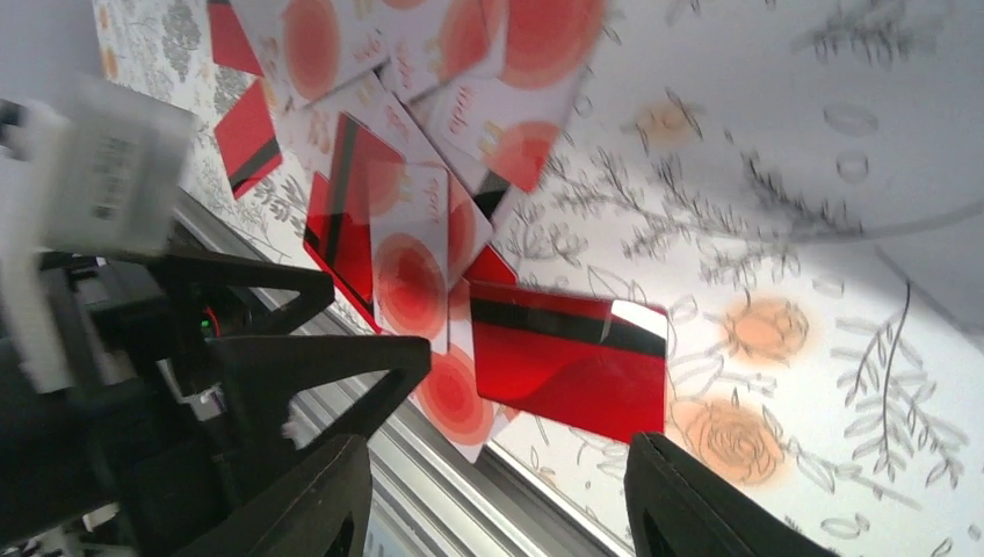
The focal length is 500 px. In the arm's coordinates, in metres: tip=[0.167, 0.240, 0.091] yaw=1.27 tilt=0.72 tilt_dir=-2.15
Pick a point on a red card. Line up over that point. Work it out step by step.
Red card: at (569, 360)
Where the gripper would land: (686, 332)
Gap right in the picture ≈ -0.042 m
Gap up in the picture ≈ -0.020 m
Picture right, in the arm's axes = (cos(yaw), sin(yaw)) = (cos(1.27), sin(1.27)) = (0.296, 0.955)
Picture up, in the arm's axes = (-sin(yaw), cos(yaw)) = (-0.955, 0.296)
Move = gap right × picture right + gap up × picture up = -0.042 × (0.296, 0.955) + (-0.020) × (-0.955, 0.296) = (0.007, -0.046) m
Target = tip + move = (0.167, 0.240) + (0.007, -0.046) = (0.174, 0.194) m
Distance to move = √(0.007² + (-0.046)²) = 0.047 m
Lined up to begin with (within 0.02 m)? 0.047 ≥ 0.02, so no
